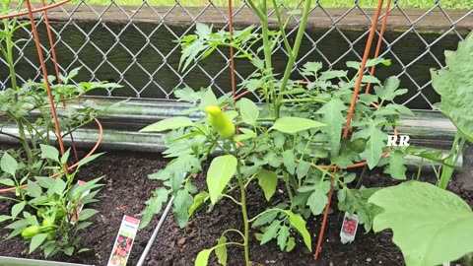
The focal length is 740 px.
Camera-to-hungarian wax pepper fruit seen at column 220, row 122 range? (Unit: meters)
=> roughly 1.19 meters
